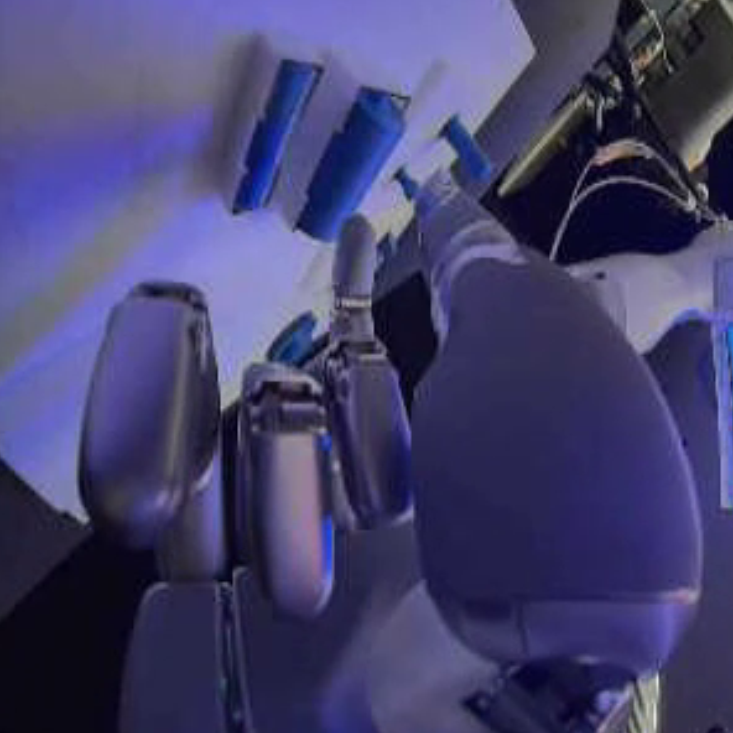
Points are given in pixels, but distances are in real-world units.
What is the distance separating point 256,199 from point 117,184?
0.178 ft

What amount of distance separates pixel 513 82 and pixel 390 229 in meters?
0.177

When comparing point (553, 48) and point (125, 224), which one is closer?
point (125, 224)

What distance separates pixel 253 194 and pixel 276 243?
7.0 centimetres

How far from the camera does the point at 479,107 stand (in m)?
0.246

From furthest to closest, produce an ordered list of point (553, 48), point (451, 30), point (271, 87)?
1. point (553, 48)
2. point (451, 30)
3. point (271, 87)

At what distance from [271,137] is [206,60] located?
0.033 meters

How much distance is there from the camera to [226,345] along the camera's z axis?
0.243 metres

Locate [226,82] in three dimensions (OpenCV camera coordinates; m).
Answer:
(-0.046, -0.070, 0.086)

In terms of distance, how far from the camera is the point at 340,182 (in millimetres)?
134

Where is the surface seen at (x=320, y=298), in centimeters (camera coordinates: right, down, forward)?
(-4.8, -5.6, 34.2)

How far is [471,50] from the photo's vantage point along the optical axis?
16.5 centimetres

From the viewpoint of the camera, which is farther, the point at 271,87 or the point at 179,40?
the point at 271,87

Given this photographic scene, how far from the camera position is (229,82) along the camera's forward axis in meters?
0.087

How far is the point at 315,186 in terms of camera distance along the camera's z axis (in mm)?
137

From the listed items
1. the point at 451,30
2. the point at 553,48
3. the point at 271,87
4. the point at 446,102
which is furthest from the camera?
the point at 553,48

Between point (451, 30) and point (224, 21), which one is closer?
point (224, 21)

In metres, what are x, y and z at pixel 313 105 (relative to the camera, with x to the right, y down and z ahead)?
(-0.021, -0.074, 0.104)

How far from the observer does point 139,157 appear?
82 mm

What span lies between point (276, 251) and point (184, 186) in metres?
0.093

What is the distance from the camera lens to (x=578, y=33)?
0.264 meters

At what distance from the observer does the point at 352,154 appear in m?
0.125
